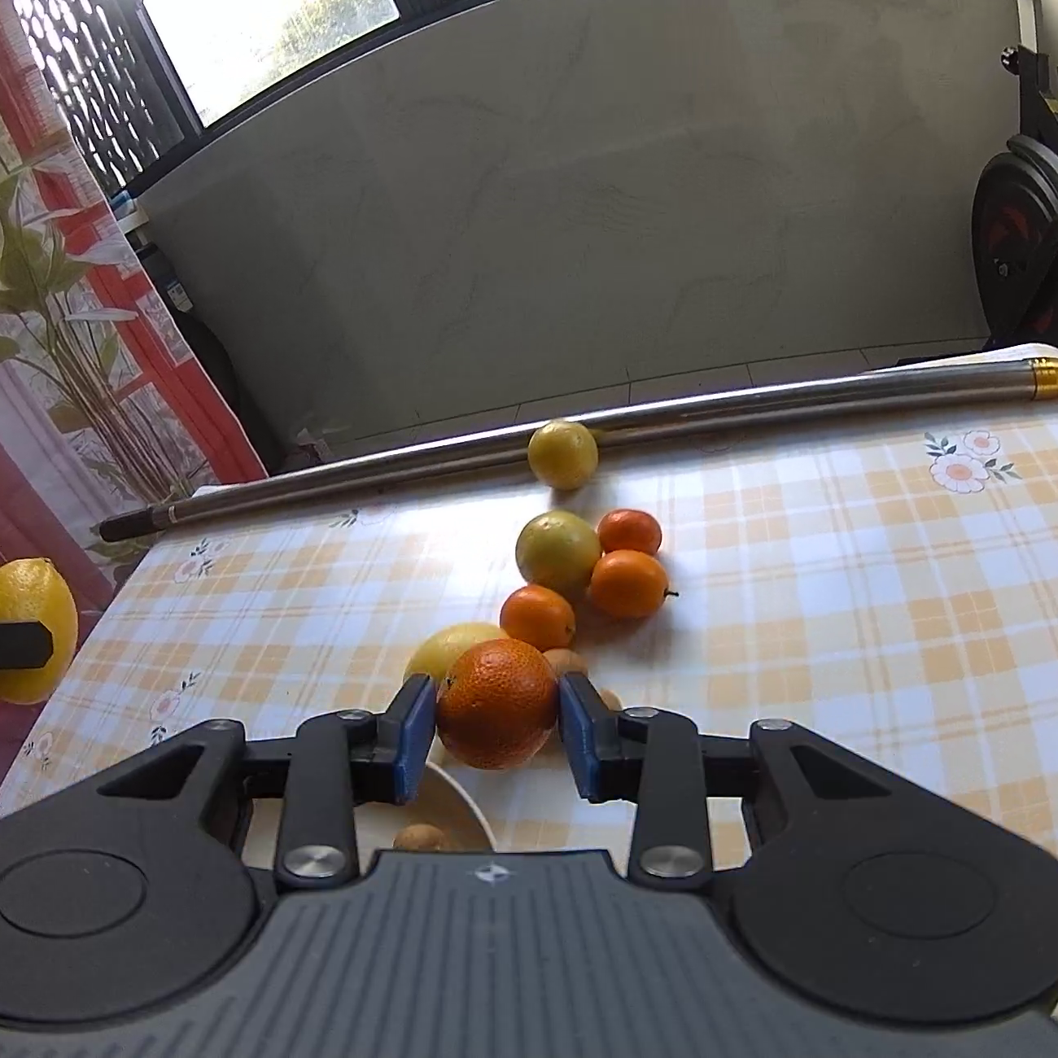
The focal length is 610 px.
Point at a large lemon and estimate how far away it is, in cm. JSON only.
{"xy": [557, 548], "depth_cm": 31.6}
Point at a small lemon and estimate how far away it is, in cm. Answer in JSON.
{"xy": [561, 449], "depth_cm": 39.2}
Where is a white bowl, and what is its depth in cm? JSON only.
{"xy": [439, 802], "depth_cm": 25.0}
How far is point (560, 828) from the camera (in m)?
0.240
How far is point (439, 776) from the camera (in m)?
0.250
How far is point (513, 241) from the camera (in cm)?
127.6
